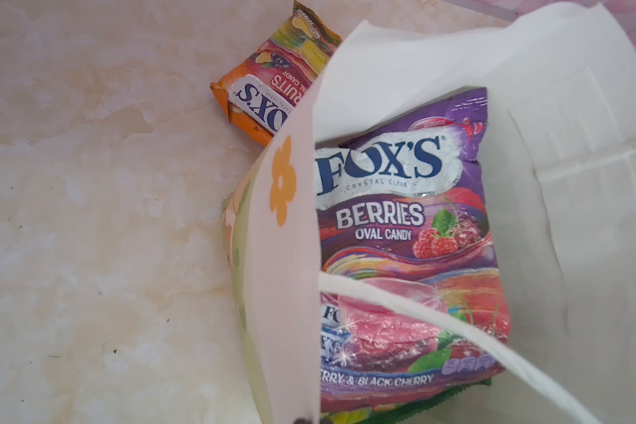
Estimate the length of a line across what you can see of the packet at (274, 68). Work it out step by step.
True size ≈ 13.7 cm
Opposite edges: (232, 122), (316, 16)
Size in pixels = √((316 − 232)² + (122 − 16)²) = 135 px
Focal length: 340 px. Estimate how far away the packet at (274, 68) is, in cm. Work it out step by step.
Distance = focal length × true size / size in pixels = 340 × 13.7 / 135 = 34.5 cm
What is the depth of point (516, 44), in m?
0.168
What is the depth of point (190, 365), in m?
0.306
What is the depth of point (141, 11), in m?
0.330
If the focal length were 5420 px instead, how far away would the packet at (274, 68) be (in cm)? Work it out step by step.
Distance = focal length × true size / size in pixels = 5420 × 13.7 / 135 = 550.0 cm
